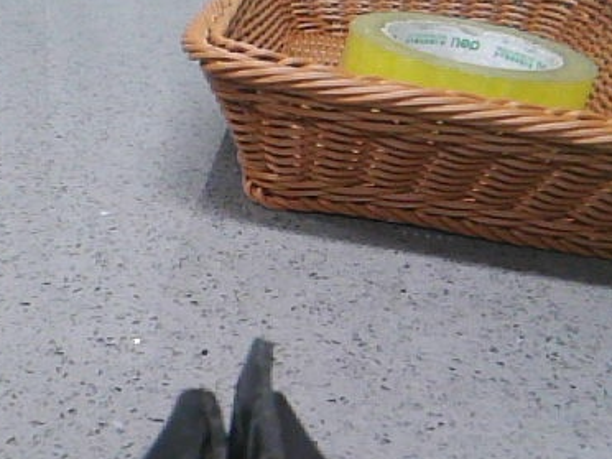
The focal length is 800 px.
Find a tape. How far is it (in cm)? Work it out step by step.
Location: (394, 46)
Edges: (347, 35), (595, 78)
Size in the image = sqrt((595 - 347)^2 + (78 - 35)^2) = 252 px
Actual size: about 10.6 cm
Depth = focal length * actual size / size in the image = 800 * 10.6 / 252 = 33.7 cm
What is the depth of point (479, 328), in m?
0.28
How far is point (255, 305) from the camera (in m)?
0.27
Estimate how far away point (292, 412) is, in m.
0.10
